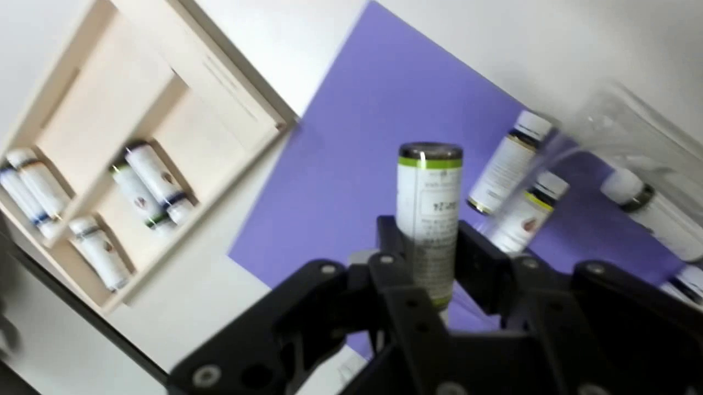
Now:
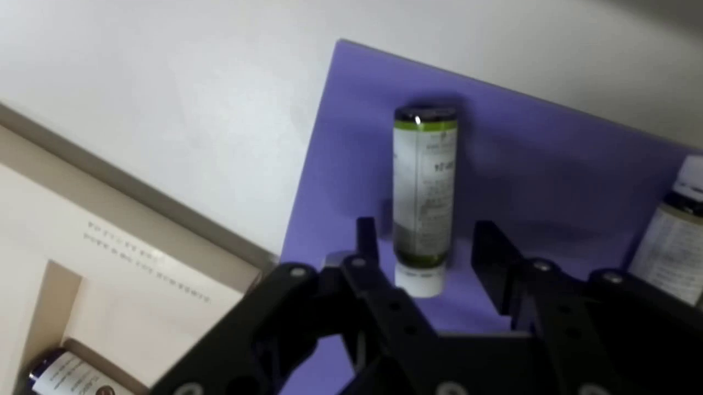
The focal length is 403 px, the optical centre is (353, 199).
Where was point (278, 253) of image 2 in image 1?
[300, 115]
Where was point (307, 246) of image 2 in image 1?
[319, 115]
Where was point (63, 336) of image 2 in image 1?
[150, 135]
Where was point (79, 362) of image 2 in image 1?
[157, 153]
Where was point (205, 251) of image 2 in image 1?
[261, 98]
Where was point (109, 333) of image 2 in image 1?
[180, 141]
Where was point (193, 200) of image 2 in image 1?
[263, 69]
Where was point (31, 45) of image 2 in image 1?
out of view
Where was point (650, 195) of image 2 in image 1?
[507, 132]
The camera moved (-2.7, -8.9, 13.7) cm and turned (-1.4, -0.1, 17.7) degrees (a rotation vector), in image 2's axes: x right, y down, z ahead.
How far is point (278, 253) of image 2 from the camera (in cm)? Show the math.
Match in image 1: (300, 115)
Lens distortion: small
Without the rotation = (300, 115) rotated by (1.4, 0.1, -17.7) degrees = (276, 125)
Parallax in y = 125 - 253 = -128 px
Pixels from centre = 125 - 199 = -74 px
Depth = (focal length * move down - pixels from centre * move ahead) / parallax = (403 * (-8.9) - (-74) * 13.7) / (-128) = (-3586.7 - (-1013.8)) / (-128) = -2572.9 / (-128) = 20.1 cm
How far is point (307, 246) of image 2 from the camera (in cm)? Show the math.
Match in image 1: (319, 115)
Lens distortion: small
Without the rotation = (319, 115) rotated by (1.4, 0.1, -17.7) degrees = (294, 119)
Parallax in y = 119 - 246 = -127 px
Pixels from centre = 119 - 199 = -80 px
Depth = (focal length * move down - pixels from centre * move ahead) / parallax = (403 * (-8.9) - (-80) * 13.7) / (-127) = (-3586.7 - (-1096)) / (-127) = -2490.7 / (-127) = 19.6 cm
